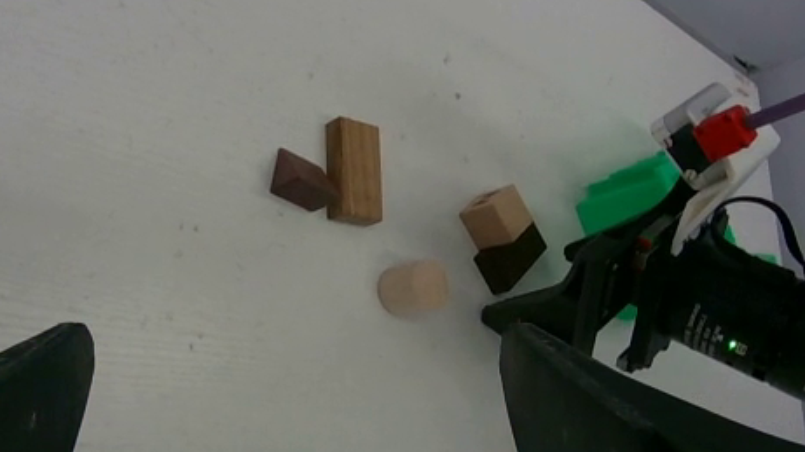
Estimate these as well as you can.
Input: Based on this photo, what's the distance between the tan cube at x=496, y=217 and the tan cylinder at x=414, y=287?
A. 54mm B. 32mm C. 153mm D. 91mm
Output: D
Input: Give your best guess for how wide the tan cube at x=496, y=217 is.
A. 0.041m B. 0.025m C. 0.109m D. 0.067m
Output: A
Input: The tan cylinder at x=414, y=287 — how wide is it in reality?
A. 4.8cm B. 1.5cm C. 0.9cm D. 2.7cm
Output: D
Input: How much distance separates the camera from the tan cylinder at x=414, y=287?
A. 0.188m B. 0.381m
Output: B
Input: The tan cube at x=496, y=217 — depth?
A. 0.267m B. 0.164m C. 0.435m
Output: C
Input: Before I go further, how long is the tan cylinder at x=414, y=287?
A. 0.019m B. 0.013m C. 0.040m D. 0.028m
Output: C
